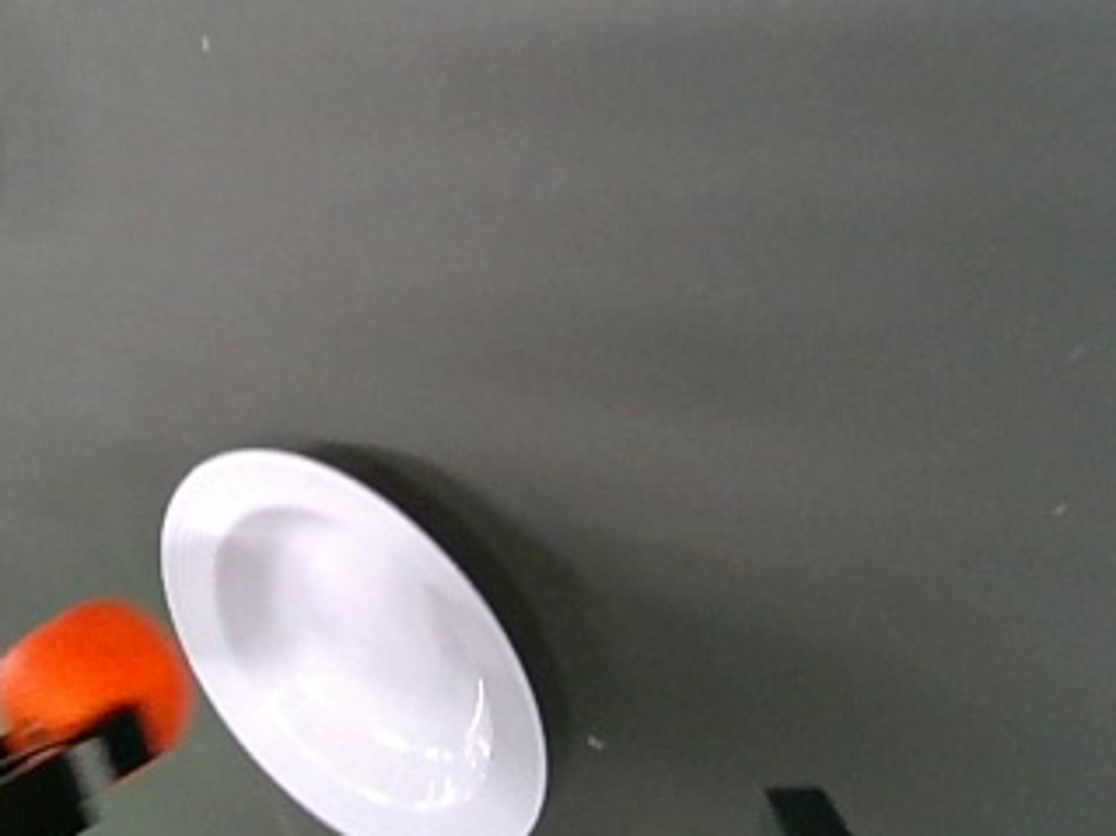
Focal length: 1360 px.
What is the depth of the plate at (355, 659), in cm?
59.8
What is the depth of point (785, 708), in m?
0.507
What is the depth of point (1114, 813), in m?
0.440
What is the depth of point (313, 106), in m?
0.524
